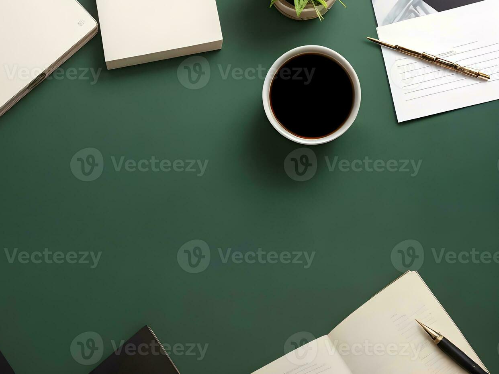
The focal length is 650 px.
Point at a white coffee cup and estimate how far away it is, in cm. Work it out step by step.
Position in the image: (336, 59)
Edge pixels: (264, 105), (358, 82)
Apparent span = √((358 - 264)² + (105 - 82)²) = 97 px
Actual span ≈ 9.0 cm
Distance from the camera = focal length × actual span / apparent span = 650 × 9.0 / 97 = 60.3 cm
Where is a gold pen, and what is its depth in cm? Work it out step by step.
Position in the image: (435, 60)
Edge pixels: (366, 36), (489, 78)
Apparent span = √((489 - 366)² + (78 - 36)²) = 130 px
Actual span ≈ 13.1 cm
Distance from the camera = focal length × actual span / apparent span = 650 × 13.1 / 130 = 65.5 cm
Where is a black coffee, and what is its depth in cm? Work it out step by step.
Position in the image: (311, 95)
Edge pixels: (302, 54), (321, 137)
Apparent span = √((321 - 302)² + (137 - 54)²) = 85 px
Actual span ≈ 8.0 cm
Distance from the camera = focal length × actual span / apparent span = 650 × 8.0 / 85 = 61.2 cm
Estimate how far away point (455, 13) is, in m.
0.659
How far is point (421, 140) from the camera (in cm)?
66.2
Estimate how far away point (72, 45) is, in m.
0.651
